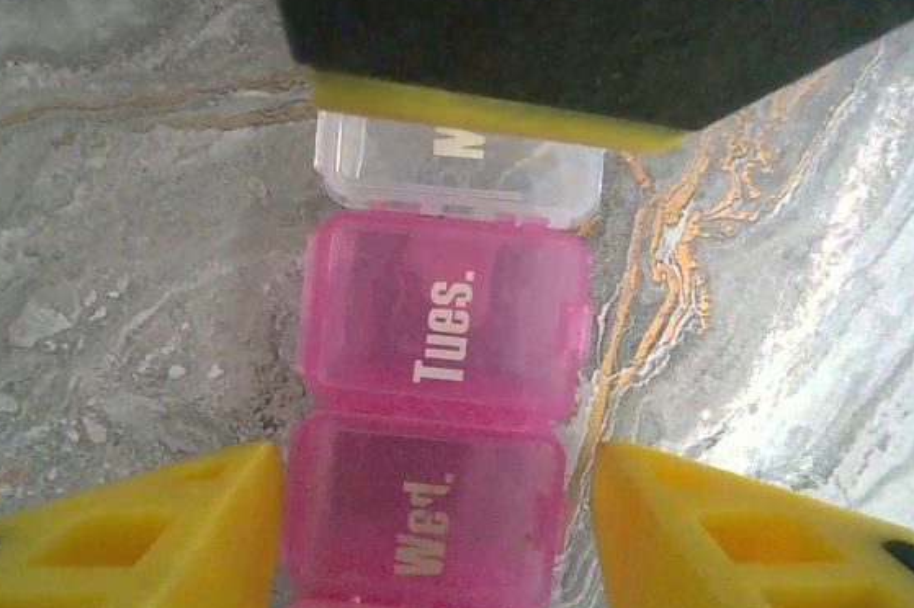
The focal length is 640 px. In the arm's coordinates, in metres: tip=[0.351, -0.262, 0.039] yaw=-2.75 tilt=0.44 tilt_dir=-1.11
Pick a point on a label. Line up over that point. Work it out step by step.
Label: pixel (417, 551)
Where the gripper would land: (437, 479)
Gap right in the picture: about -0.002 m
Gap up in the picture: about -0.010 m
Picture right, in the arm's axes = (cos(yaw), sin(yaw)) = (cos(-2.75), sin(-2.75)) = (-0.924, -0.382)
Picture up, in the arm's axes = (-sin(yaw), cos(yaw)) = (0.382, -0.924)
Move = gap right * picture right + gap up * picture up = -0.002 * (-0.924, -0.382) + (-0.010) * (0.382, -0.924) = (-0.002, 0.010) m
Target = tip + move = (0.351, -0.262) + (-0.002, 0.010) = (0.349, -0.252) m
Distance to move = sqrt((-0.002)^2 + 0.010^2) = 0.010 m
Already lined up (within 0.02 m)? 0.010 < 0.02, so yes
